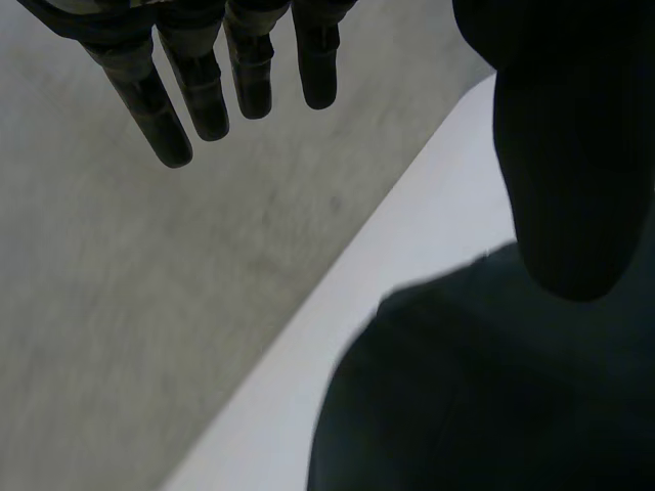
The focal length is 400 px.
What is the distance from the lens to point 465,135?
2.366 feet

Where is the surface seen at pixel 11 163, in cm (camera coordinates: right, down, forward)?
(-44.1, -12.0, 55.4)

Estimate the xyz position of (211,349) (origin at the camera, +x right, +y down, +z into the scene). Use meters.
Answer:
(-0.190, 0.163, 0.652)

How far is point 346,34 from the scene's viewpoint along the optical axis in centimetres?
78.9

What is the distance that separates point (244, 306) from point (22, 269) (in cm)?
31.7

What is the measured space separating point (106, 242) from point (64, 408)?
0.793ft

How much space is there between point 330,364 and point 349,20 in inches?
26.26

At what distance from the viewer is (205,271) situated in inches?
25.77

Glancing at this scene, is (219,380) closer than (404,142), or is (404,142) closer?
(219,380)

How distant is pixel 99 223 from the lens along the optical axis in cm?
59.5

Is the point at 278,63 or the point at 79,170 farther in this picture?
the point at 278,63

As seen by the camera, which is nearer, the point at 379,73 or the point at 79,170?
the point at 79,170

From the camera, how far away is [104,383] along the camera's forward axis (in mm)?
586

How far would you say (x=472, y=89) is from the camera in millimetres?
907

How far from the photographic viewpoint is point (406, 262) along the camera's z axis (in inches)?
20.85

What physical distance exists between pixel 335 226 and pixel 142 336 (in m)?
0.374

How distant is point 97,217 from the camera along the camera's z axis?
1.949ft

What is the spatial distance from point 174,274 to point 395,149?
1.615ft

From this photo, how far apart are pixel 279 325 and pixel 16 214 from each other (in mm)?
420

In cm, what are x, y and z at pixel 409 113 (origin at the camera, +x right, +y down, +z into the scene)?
(17.2, -28.8, 84.7)

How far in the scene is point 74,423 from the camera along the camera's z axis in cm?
56.8
